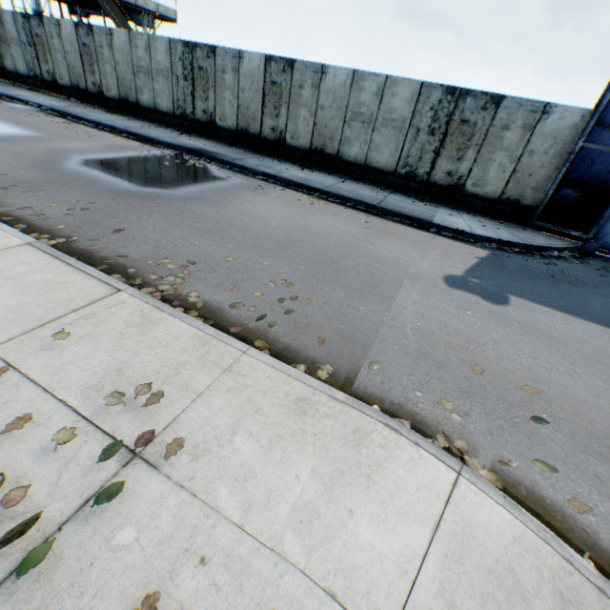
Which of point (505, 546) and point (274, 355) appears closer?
point (505, 546)

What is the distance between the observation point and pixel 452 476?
8.41 feet

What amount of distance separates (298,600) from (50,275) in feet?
14.2

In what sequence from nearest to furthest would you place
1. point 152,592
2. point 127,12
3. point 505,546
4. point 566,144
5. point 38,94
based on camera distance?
1. point 152,592
2. point 505,546
3. point 566,144
4. point 38,94
5. point 127,12

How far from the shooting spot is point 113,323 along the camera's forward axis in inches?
132

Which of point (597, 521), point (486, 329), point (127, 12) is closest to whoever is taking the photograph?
point (597, 521)

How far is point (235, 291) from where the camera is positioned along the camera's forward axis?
15.2ft

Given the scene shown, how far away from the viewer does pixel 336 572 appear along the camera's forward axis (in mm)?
1907

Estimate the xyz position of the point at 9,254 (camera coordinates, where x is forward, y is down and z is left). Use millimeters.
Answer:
(4066, -667, 3946)

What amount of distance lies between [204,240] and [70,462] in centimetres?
440

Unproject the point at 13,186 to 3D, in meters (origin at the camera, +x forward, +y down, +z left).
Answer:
(6.44, -2.50, 6.15)

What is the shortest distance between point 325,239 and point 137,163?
6864 mm

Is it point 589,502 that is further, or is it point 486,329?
point 486,329

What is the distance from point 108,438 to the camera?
233 cm

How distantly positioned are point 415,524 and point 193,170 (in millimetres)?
10779

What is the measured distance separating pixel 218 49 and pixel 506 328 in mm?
14754

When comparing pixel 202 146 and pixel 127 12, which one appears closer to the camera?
pixel 202 146

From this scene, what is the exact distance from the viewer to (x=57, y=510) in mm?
1924

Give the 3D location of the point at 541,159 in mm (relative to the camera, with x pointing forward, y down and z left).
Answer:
(9562, -4557, -7426)

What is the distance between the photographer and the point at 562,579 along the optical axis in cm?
208

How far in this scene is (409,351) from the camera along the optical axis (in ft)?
13.6

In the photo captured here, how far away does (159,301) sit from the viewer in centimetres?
380

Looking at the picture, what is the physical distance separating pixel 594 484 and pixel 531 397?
1032mm
